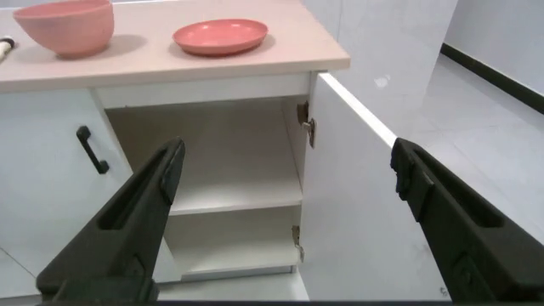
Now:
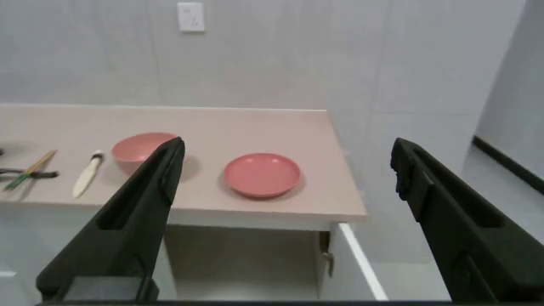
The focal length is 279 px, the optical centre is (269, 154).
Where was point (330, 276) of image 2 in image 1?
[312, 147]
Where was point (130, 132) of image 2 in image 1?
hidden
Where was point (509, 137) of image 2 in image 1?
[478, 40]
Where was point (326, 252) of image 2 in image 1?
[306, 121]
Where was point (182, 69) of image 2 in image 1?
out of view
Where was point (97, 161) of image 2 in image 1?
[4, 45]
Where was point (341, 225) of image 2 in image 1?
[321, 75]
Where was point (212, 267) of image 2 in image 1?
[183, 174]
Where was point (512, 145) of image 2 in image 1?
[480, 49]
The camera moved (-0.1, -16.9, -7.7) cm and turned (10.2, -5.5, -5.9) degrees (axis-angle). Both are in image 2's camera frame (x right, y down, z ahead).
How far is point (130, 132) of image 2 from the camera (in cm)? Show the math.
Same point in image 1: hidden, so can't triangulate
Depth by eye: about 84.8 cm
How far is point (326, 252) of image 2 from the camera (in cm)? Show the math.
Same point in image 1: (306, 121)
Lens distortion: small
With the camera's turn undone = (306, 121) rotated by (-10.2, 5.5, 5.9) degrees = (334, 176)
Disparity in y = 176 - 252 = -76 px
Pixels from centre = 176 - 154 = 22 px
Depth = (focal length * move down - pixels from centre * move ahead) / disparity = (279 * (-16.9) - 22 * (-7.7)) / (-76) = (-4715.1 - (-169.4)) / (-76) = -4545.7 / (-76) = 59.8 cm
